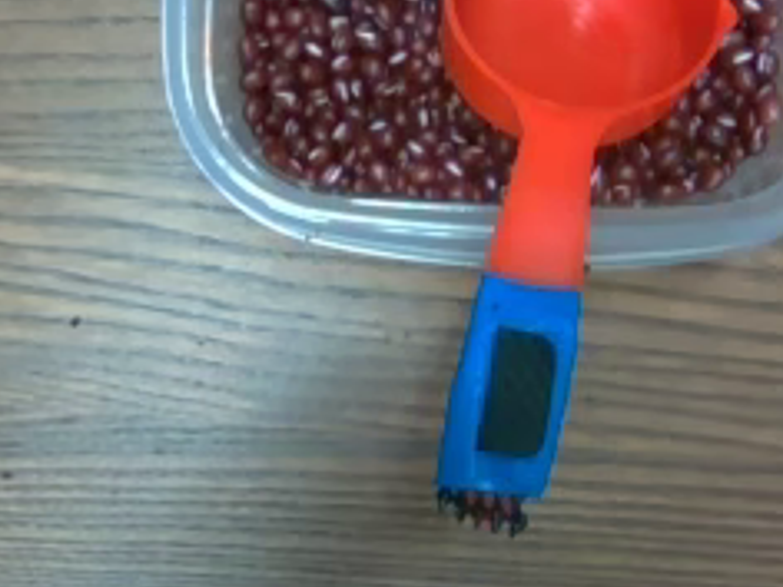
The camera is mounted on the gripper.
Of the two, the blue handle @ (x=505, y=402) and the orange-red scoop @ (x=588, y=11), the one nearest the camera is the blue handle.
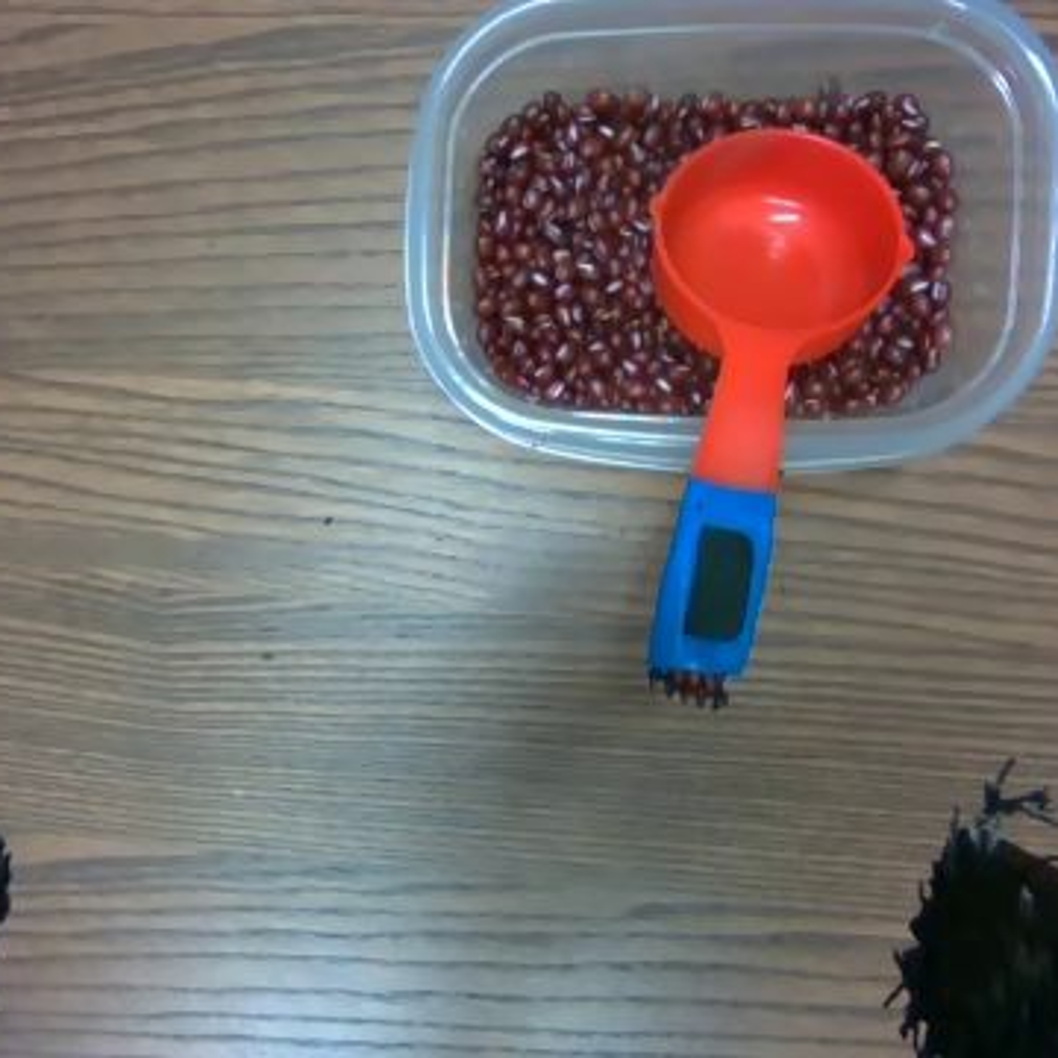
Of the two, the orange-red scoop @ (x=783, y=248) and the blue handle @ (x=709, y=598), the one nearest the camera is the blue handle.
